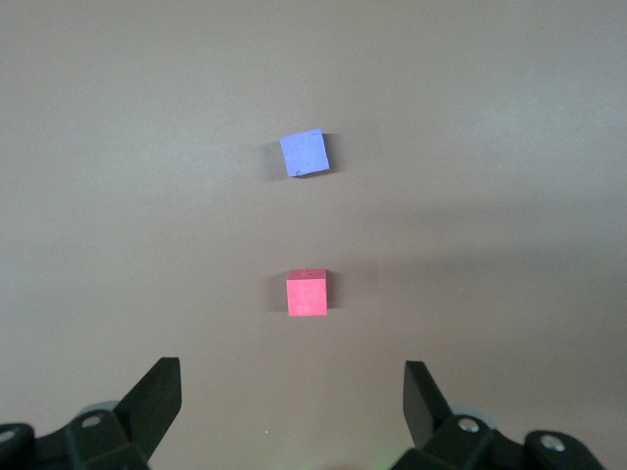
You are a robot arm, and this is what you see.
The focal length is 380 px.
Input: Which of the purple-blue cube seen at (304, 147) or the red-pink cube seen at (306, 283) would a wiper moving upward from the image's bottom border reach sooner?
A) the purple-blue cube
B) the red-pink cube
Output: B
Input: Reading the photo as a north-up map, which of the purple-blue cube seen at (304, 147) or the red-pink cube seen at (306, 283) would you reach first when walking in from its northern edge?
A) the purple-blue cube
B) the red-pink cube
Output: A
